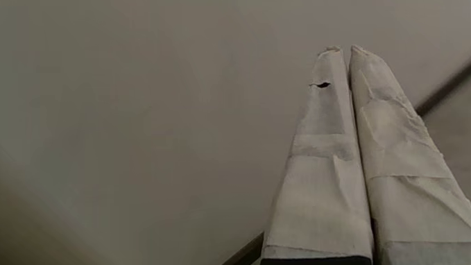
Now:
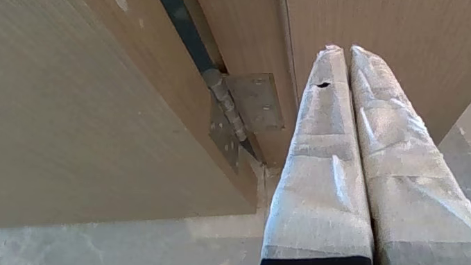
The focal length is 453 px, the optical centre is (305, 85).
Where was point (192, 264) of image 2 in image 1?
out of view
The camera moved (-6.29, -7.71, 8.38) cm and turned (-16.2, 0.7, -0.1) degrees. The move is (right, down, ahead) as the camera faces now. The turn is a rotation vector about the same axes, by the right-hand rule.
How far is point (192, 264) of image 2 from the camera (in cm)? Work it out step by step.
In image 1: out of view, so can't triangulate
Depth by eye: about 65.8 cm
